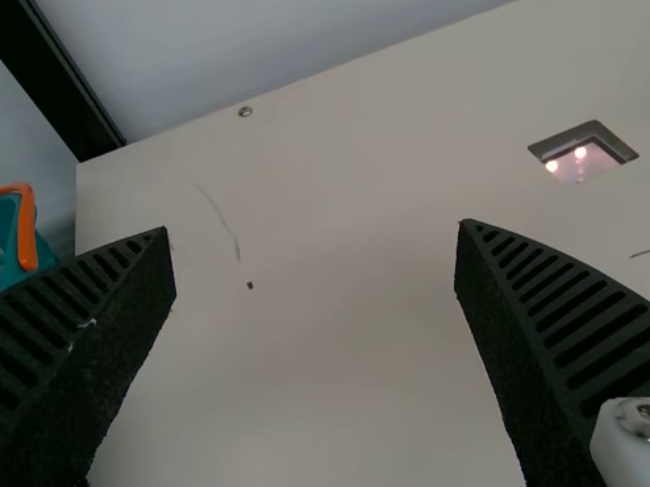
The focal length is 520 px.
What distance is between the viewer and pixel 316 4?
1.740 feet

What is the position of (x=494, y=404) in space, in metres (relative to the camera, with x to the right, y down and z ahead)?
(0.093, 0.088, 0.277)

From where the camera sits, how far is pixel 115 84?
52.4cm

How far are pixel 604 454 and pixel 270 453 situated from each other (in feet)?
0.826

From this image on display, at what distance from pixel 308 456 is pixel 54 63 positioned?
0.393 metres

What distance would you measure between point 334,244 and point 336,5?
0.977 ft

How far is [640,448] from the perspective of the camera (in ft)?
0.209

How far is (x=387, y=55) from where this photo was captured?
52.3 centimetres

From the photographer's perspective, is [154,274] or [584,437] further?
[154,274]

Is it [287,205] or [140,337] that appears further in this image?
[287,205]

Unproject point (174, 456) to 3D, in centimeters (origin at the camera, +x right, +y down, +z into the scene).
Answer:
(-8.7, 12.4, 30.2)

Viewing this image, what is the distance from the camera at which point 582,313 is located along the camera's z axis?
90 millimetres

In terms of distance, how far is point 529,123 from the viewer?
16.35 inches

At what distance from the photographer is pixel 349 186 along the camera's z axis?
16.22 inches

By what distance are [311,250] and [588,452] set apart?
314 mm

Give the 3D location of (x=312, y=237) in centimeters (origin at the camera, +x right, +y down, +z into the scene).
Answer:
(-0.9, -0.5, 38.7)

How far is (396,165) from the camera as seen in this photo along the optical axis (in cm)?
41.6

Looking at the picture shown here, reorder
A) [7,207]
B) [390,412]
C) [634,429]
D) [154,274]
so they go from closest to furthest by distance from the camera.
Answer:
[634,429], [154,274], [390,412], [7,207]

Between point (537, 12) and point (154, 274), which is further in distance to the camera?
point (537, 12)

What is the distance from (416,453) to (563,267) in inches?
7.86

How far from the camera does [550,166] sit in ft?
1.250

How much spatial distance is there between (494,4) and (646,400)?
24.41 inches

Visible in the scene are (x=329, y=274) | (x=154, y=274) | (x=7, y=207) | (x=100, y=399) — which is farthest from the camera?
(x=7, y=207)
